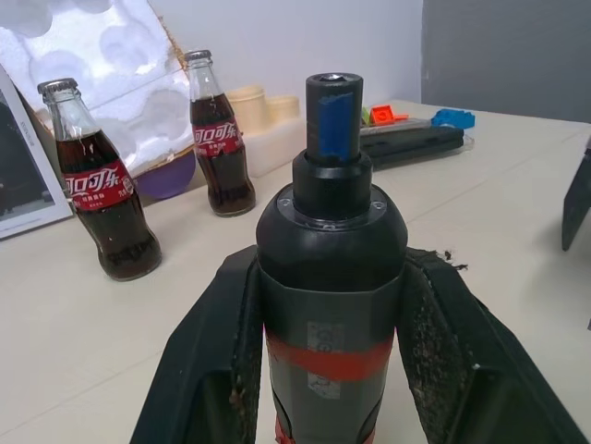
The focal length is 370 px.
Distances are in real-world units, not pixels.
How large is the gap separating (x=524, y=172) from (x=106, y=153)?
445 mm

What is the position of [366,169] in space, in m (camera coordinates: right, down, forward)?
(0.014, -0.011, 0.073)

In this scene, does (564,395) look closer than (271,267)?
No

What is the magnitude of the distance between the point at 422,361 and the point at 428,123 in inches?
20.58

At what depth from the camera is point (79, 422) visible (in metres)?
0.214

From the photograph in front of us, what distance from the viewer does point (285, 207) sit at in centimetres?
7.9

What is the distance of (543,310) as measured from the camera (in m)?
0.236

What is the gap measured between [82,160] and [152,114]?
0.569 ft

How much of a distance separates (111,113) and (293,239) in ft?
1.431

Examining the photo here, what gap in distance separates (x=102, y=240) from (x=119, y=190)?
0.166 ft

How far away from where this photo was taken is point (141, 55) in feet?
1.434

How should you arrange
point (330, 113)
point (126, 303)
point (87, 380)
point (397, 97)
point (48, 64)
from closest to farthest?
point (330, 113), point (87, 380), point (126, 303), point (48, 64), point (397, 97)

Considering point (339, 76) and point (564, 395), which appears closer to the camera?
point (339, 76)

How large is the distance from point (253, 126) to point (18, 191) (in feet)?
1.028

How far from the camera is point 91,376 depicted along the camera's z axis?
9.61 inches

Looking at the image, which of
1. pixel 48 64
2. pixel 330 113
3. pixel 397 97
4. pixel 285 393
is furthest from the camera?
pixel 397 97

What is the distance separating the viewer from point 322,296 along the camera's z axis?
74 millimetres

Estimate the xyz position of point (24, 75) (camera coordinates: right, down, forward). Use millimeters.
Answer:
(-288, -159, 382)

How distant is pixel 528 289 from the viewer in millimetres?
255

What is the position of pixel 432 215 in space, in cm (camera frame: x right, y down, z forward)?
(13.9, -0.9, 36.7)

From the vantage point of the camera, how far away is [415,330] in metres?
0.077

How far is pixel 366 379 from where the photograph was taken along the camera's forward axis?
0.087 meters

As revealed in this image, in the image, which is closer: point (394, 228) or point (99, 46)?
point (394, 228)
